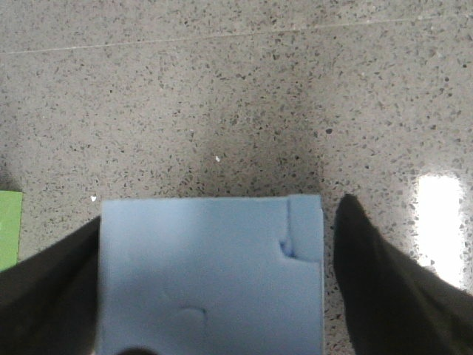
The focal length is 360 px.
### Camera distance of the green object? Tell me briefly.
Depth: 25.5 cm.

